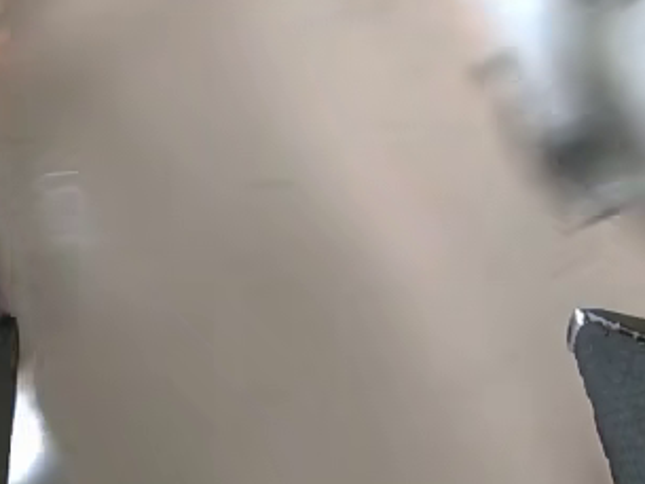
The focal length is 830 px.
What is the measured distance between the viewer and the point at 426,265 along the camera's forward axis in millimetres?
163

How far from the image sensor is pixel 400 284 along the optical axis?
0.16 meters

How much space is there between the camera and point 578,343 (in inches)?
4.18

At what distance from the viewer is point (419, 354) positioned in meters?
0.16

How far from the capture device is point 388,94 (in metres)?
0.18

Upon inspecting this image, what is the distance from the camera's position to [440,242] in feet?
0.53

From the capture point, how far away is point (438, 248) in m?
0.16

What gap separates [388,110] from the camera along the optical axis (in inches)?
7.14

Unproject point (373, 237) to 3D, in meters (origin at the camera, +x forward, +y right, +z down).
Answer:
(0.172, 0.010, -0.001)

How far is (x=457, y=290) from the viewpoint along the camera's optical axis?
0.16m
